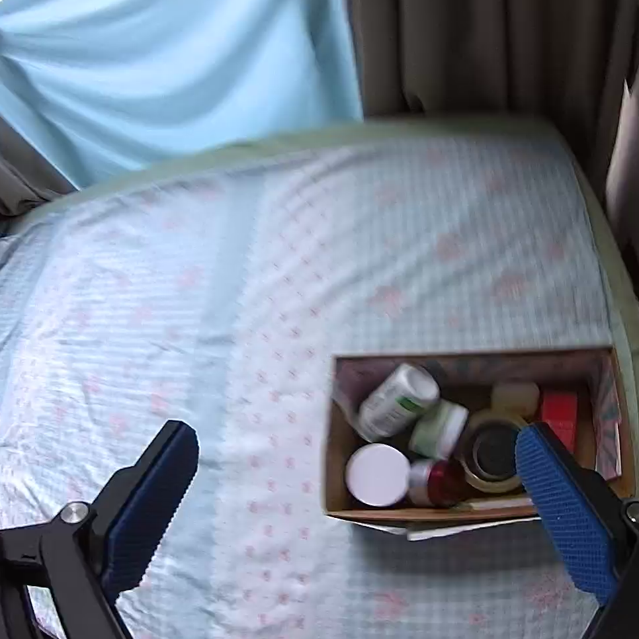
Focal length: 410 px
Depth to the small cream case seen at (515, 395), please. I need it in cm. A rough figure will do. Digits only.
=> 44
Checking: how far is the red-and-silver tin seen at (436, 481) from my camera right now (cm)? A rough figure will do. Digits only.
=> 37
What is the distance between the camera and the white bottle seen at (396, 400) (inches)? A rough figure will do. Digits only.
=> 16
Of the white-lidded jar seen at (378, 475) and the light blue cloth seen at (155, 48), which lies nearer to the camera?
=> white-lidded jar
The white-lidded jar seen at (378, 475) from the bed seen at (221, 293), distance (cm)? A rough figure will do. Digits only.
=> 38
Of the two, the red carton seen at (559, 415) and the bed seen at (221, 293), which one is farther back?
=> bed
